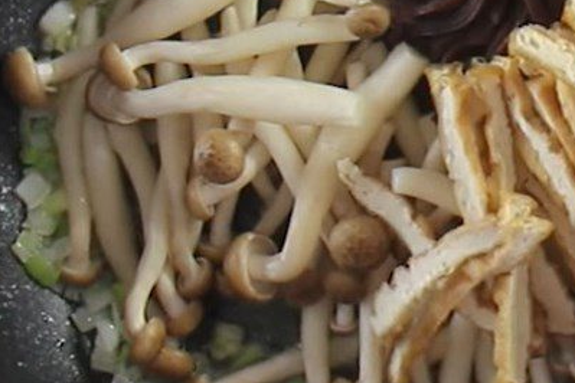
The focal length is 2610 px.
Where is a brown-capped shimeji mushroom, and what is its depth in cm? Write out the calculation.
Location: (247, 43)
Edges: (103, 66), (388, 17)
Apparent size = √((388 − 103)² + (66 − 17)²) = 289 px
Real size ≈ 7.0 cm
Distance from the camera = focal length × real size ÷ apparent size = 2610 × 7.0 ÷ 289 = 63.2 cm
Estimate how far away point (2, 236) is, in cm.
64.5
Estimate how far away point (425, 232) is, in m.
0.611
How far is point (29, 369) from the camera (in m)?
0.637
